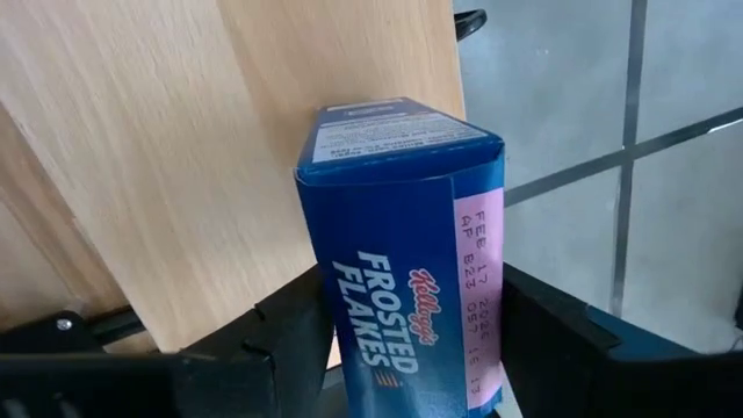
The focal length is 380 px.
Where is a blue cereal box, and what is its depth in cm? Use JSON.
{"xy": [398, 174], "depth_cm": 7.2}
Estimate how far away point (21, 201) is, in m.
0.280
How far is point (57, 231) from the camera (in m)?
0.295
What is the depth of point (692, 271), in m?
2.183
